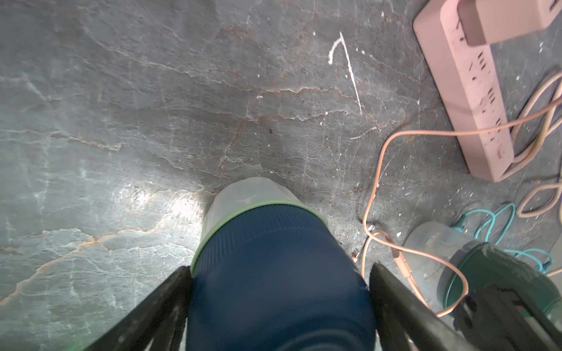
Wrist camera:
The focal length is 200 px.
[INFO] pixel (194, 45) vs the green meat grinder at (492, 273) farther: The green meat grinder at (492, 273).
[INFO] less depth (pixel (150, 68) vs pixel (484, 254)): Pixel (150, 68).
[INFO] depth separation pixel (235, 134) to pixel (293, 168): 25 mm.
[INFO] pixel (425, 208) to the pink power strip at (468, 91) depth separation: 66 mm.
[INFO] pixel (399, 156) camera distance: 223 mm.
